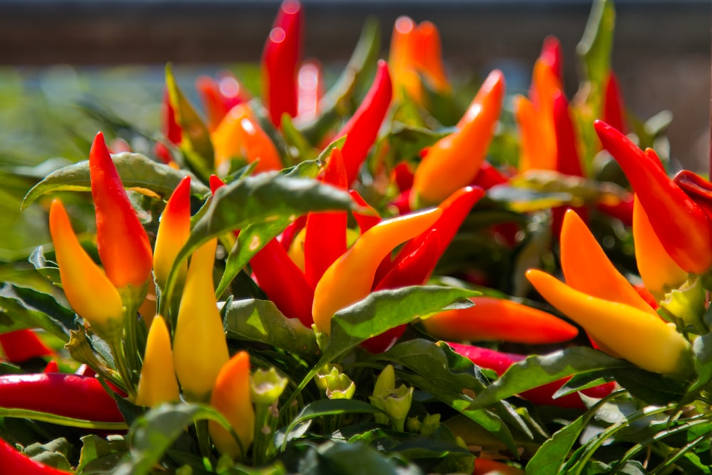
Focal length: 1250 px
Operator: Can u tell how long the chili pepper @ (117, 227) is
Measure in millimetres.
Robot: Approximately 44 mm.
Operator: What is the true length of the red chili pepper @ (535, 393), not its size in pixels in millimetres?
Robot: Approximately 46 mm.
Operator: How long would the yellow chili pepper @ (620, 326) be if I held it up to a ruler in millimetres?
Robot: Approximately 47 mm.
Operator: Could you estimate how far the red chili pepper @ (535, 393) is from the camera in millimetres?
Robot: Approximately 344 mm.
